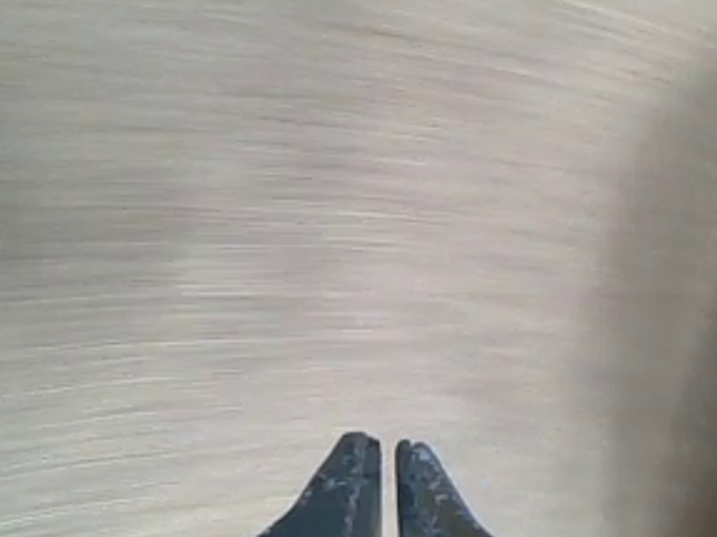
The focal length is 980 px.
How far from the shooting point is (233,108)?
0.607ft

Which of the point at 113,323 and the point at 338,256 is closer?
the point at 113,323

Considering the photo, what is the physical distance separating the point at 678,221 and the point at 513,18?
0.303ft

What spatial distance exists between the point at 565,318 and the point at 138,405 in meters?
0.124

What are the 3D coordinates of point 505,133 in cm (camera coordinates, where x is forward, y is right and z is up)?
(22.9, 3.5, 3.1)

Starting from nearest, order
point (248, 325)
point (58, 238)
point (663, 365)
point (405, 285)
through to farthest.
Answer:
point (58, 238)
point (248, 325)
point (405, 285)
point (663, 365)

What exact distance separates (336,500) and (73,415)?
0.290 feet

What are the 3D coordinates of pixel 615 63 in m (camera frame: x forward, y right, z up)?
(0.244, 0.064, 0.051)

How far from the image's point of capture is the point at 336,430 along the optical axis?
226 millimetres

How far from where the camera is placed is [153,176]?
17.9cm

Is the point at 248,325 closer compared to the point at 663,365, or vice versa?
the point at 248,325

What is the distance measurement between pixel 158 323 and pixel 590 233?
0.125 metres

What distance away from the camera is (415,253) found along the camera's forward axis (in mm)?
223

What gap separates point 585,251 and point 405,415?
0.224 feet

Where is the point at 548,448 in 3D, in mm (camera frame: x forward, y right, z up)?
(273, 54, -51)

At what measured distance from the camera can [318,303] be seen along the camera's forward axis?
21.1cm

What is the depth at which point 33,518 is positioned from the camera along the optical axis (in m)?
0.187

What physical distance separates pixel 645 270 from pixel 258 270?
0.128 metres

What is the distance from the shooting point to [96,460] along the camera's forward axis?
0.625 ft

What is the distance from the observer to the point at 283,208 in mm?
198

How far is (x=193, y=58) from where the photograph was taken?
177 mm

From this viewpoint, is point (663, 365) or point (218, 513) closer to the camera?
point (218, 513)

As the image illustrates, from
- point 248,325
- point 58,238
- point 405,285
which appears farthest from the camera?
point 405,285
